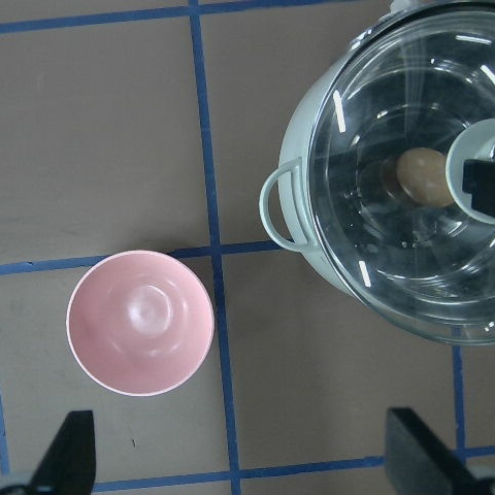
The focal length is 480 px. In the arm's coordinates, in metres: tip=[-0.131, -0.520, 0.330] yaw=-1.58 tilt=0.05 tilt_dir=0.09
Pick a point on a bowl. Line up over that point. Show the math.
Bowl: pixel (140, 322)
Where the gripper would land: (214, 288)
Offset right in the picture ≈ -0.075 m
Offset up in the picture ≈ -0.033 m
Picture right, in the arm's axes = (cos(yaw), sin(yaw)) = (cos(-1.58), sin(-1.58)) = (-0.009, -1.000)
Picture up, in the arm's axes = (-sin(yaw), cos(yaw)) = (1.000, -0.009)
Move = offset right * picture right + offset up * picture up = -0.075 * (-0.009, -1.000) + (-0.033) * (1.000, -0.009) = (-0.032, 0.075) m
Goal = tip + move = (-0.131, -0.520) + (-0.032, 0.075) = (-0.163, -0.445) m
Length of the move = sqrt((-0.032)^2 + 0.075^2) = 0.082 m
Lined up to begin with (within 0.02 m)? 0.082 >= 0.02, so no
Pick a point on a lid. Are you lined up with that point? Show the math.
Lid: pixel (440, 69)
Where the gripper would land: (214, 288)
Offset right in the picture ≈ 0.188 m
Offset up in the picture ≈ 0.193 m
Picture right, in the arm's axes = (cos(yaw), sin(yaw)) = (cos(-1.58), sin(-1.58)) = (-0.009, -1.000)
Picture up, in the arm's axes = (-sin(yaw), cos(yaw)) = (1.000, -0.009)
Move = offset right * picture right + offset up * picture up = 0.188 * (-0.009, -1.000) + 0.193 * (1.000, -0.009) = (0.191, -0.190) m
Goal = tip + move = (-0.131, -0.520) + (0.191, -0.190) = (0.060, -0.710) m
Length of the move = sqrt(0.191^2 + (-0.190)^2) = 0.269 m
Lined up (within 0.02 m)? 0.269 >= 0.02, so no
